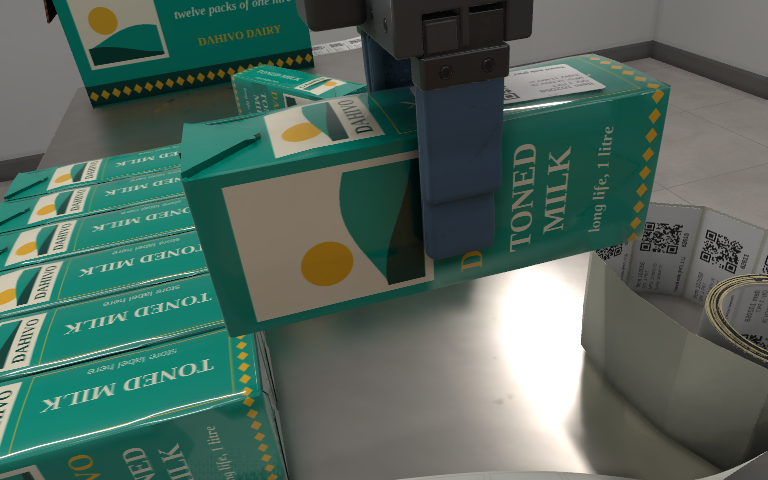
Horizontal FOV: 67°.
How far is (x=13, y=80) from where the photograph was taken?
2620mm

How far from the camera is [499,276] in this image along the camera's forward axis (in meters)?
0.479

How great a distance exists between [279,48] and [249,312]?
852mm

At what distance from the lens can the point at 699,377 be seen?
0.992 feet

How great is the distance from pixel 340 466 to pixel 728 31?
341.2 cm

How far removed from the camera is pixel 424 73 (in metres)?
0.188

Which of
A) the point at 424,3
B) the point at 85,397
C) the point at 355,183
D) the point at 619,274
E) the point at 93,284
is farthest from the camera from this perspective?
the point at 619,274

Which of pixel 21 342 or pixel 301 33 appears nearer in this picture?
pixel 21 342

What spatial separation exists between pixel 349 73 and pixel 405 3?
2.774 feet

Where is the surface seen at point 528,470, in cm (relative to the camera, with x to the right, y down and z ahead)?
(8.2, 13.1, 32.7)

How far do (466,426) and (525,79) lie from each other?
0.212 metres

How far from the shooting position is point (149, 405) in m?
0.287

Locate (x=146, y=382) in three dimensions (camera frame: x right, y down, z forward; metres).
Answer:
(-0.124, 0.074, 0.300)

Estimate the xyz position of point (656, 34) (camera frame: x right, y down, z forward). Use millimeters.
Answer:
(1639, -1236, 3460)

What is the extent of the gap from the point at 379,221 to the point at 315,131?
0.144 ft

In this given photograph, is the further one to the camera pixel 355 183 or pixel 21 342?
pixel 21 342

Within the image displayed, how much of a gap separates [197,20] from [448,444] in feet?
2.738

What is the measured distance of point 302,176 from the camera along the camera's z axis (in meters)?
0.215

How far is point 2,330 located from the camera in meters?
0.348

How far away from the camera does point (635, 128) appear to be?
0.804ft

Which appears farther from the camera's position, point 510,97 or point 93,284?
point 93,284

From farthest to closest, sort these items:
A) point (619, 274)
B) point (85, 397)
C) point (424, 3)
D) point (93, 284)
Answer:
point (619, 274) → point (93, 284) → point (85, 397) → point (424, 3)

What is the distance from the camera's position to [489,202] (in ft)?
0.746
